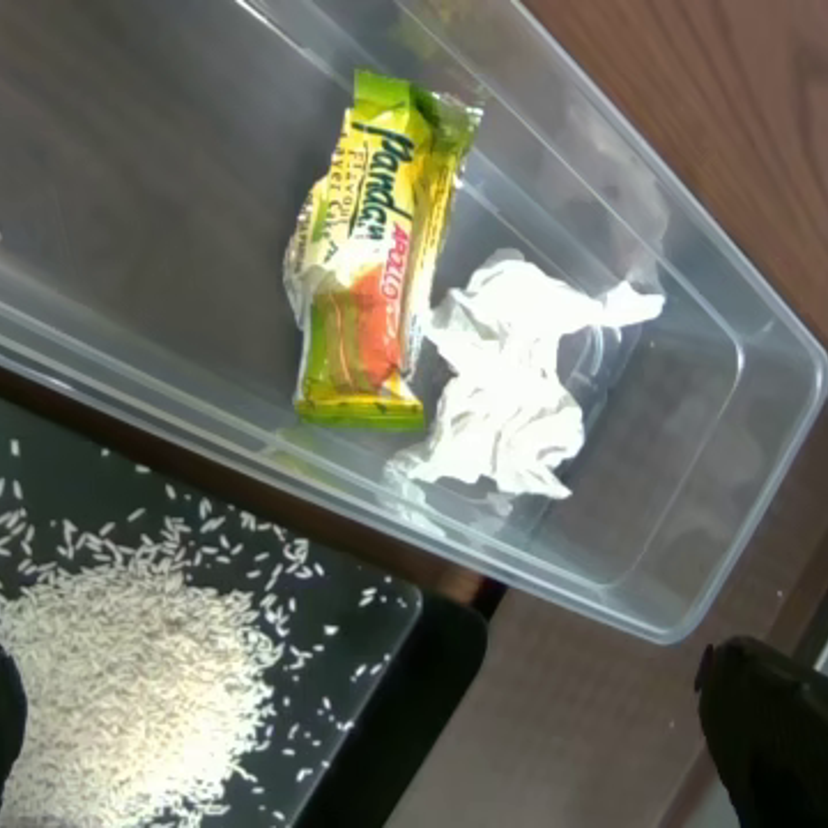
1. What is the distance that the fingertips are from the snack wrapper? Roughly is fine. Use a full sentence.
From the end effector fingertips to the snack wrapper it is 7 inches.
